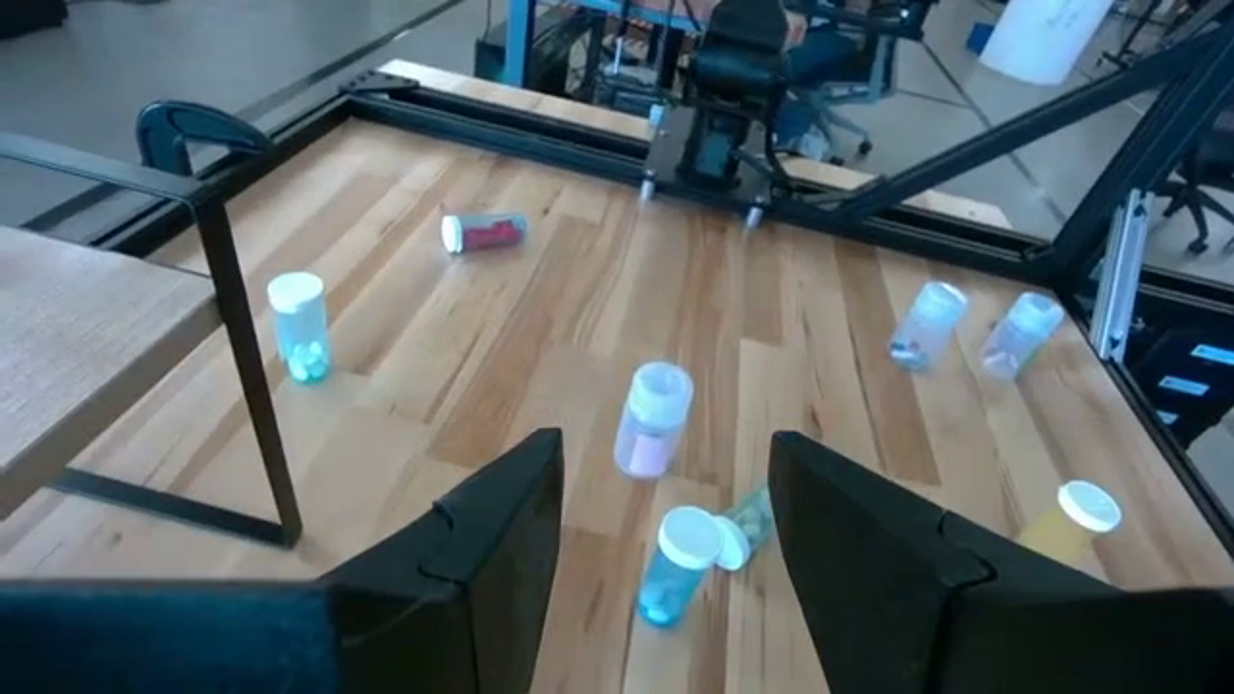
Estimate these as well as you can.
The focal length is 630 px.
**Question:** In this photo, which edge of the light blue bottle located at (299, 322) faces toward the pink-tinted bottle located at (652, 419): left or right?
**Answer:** right

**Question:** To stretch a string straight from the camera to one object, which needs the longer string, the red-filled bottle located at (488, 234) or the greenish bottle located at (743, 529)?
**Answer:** the red-filled bottle

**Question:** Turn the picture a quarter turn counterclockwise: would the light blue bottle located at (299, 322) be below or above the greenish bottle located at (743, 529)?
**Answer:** below

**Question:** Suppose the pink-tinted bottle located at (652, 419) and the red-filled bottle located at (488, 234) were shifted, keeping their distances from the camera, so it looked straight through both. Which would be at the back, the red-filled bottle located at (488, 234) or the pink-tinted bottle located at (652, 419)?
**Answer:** the red-filled bottle

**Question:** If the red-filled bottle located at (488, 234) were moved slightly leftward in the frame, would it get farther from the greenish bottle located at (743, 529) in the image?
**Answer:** yes

